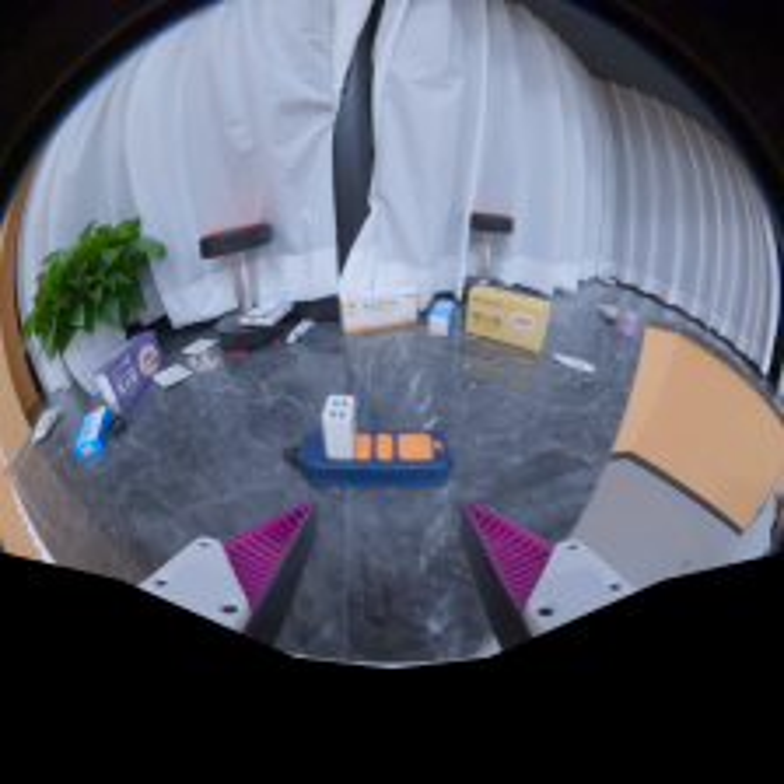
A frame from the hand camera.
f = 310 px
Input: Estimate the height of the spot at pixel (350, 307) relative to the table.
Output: Around 5.7 cm.
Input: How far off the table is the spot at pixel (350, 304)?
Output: Around 6.4 cm.
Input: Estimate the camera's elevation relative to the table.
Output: Around 27.2 cm.
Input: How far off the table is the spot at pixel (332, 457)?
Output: Around 3.1 cm.
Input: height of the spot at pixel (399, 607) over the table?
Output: Around 0.0 cm.
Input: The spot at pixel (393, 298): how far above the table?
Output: Around 6.6 cm.
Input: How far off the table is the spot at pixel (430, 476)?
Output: Around 1.7 cm.
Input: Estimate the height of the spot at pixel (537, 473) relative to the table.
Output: Around 0.0 cm.
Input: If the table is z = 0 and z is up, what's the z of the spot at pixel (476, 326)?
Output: Around 2.3 cm.
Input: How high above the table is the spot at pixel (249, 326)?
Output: Around 5.7 cm.
